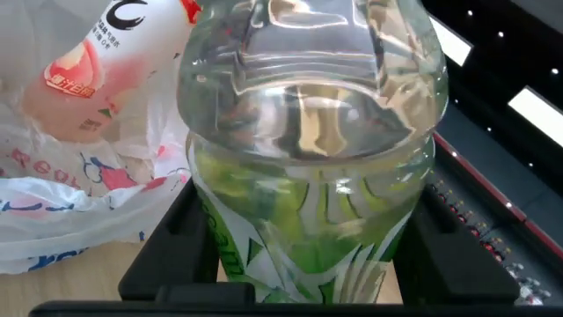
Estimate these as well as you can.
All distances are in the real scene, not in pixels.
Prompt: Can you estimate how far pixel (164, 40) is from pixel (124, 252)? A rough figure will do. Tell me briefly.
Response: Around 18 cm.

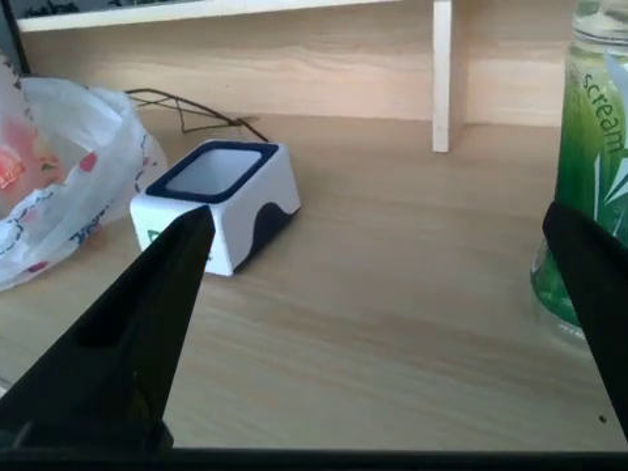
Prompt: Can you estimate how far pixel (228, 327) is from pixel (16, 407)? A rough figure will do. Tell me briefly.
Response: Around 24 cm.

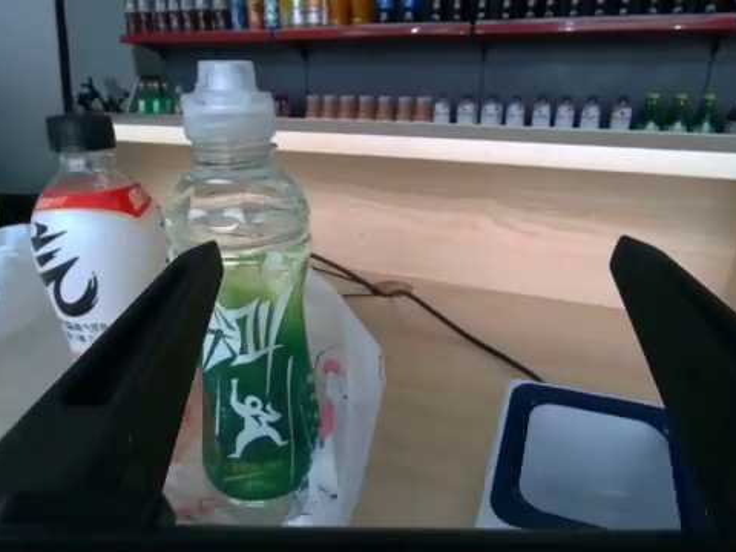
Prompt: Can you estimate how far pixel (479, 371) is from pixel (592, 471)? A rough figure will do. Tell me briefly.
Response: Around 19 cm.

